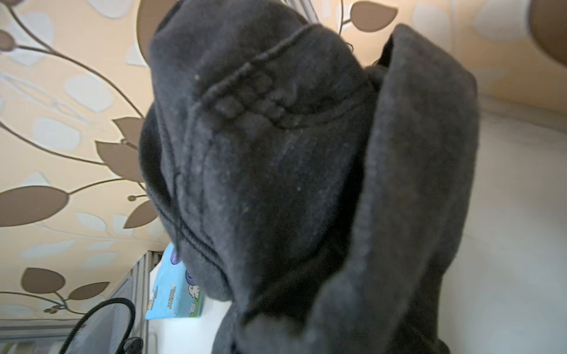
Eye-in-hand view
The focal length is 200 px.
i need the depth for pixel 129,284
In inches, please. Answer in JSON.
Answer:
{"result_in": 22.5}
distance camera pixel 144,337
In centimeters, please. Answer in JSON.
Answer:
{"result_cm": 43.3}
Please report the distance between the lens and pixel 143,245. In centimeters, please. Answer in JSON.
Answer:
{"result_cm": 58.6}
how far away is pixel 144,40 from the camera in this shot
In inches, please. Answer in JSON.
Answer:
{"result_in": 14.2}
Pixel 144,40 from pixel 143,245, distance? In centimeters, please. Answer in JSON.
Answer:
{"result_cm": 51.2}
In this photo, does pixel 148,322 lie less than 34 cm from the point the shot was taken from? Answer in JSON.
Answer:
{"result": false}
